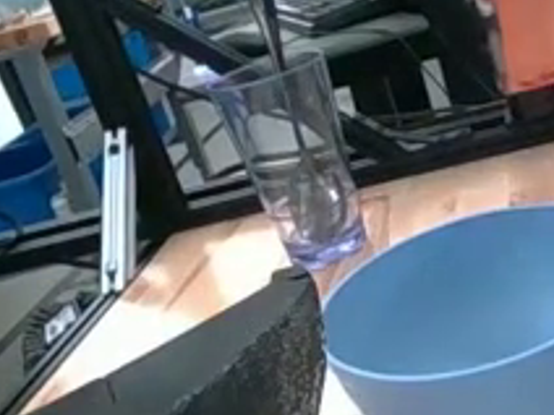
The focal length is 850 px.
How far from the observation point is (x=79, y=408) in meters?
0.07

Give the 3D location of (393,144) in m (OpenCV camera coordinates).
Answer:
(0.111, -0.059, 0.798)

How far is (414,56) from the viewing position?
1.26 metres

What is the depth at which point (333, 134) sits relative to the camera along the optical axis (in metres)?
0.61

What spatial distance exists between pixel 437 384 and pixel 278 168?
1.043 ft

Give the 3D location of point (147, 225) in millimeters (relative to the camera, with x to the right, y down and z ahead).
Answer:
(-111, 16, 837)

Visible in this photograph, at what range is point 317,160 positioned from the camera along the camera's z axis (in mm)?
607

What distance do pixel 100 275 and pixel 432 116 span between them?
0.36 meters

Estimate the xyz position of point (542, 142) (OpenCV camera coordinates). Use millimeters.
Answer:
(242, -59, 746)

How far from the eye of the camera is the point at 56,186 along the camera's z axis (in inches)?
105.49

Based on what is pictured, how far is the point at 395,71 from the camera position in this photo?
50.68 inches

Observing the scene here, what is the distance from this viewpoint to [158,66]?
2.706ft

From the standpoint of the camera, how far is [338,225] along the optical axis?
0.63m

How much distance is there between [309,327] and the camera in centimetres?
10.1
